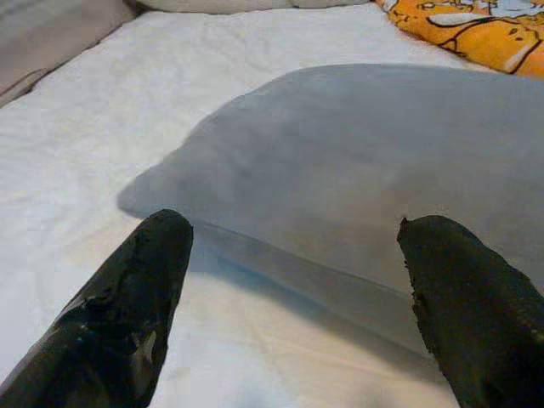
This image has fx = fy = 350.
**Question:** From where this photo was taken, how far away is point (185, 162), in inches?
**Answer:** 9.5 inches.

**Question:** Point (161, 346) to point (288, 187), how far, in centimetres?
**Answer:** 14.1 centimetres.

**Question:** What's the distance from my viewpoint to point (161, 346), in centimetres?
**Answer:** 7.2 centimetres.

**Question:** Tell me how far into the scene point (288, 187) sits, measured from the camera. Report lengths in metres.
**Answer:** 0.204 metres.

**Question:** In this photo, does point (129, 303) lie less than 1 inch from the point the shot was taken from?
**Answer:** Nope.

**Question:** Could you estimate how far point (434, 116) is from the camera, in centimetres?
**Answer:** 20.4 centimetres.

